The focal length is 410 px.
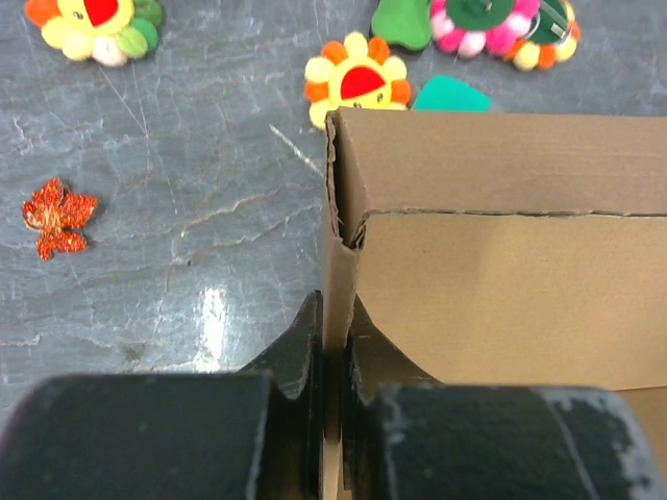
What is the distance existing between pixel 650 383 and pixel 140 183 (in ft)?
1.064

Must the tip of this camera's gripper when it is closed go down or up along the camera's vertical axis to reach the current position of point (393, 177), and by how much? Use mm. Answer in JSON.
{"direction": "up", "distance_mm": 36}

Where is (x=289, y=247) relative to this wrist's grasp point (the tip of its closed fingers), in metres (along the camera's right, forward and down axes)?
(-0.029, 0.104, -0.021)

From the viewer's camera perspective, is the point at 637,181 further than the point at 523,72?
No

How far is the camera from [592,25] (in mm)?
294

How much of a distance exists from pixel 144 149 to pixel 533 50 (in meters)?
0.260

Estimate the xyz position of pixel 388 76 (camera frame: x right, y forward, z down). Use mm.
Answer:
(30, 252, -108)

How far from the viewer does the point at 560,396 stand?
0.033 meters

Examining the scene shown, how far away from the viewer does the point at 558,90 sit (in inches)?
11.25

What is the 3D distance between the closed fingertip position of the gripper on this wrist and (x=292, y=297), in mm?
105

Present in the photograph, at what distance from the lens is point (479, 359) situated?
206 millimetres

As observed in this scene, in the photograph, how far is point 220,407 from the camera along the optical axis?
0.032 meters

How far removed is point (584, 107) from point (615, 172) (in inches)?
8.59

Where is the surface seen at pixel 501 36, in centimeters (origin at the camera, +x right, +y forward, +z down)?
(10.3, 25.8, -13.7)

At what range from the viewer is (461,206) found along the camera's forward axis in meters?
0.092

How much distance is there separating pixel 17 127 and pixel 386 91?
224 mm

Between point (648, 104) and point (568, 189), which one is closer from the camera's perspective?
point (568, 189)

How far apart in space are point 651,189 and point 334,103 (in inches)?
7.12

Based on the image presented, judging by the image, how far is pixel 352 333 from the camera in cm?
10.3

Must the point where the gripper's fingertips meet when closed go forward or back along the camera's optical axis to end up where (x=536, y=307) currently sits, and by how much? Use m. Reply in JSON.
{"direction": "forward", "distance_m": 0.043}

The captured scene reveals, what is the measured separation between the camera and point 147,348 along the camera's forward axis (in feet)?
0.780

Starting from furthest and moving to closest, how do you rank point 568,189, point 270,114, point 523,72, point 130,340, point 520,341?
point 523,72
point 270,114
point 130,340
point 520,341
point 568,189

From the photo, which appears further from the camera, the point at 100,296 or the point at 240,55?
the point at 240,55

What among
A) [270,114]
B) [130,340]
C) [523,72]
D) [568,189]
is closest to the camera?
[568,189]

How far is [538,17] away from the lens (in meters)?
0.265

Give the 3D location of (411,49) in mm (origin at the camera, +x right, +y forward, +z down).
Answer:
(48, 272, -135)

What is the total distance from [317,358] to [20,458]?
6.1 centimetres
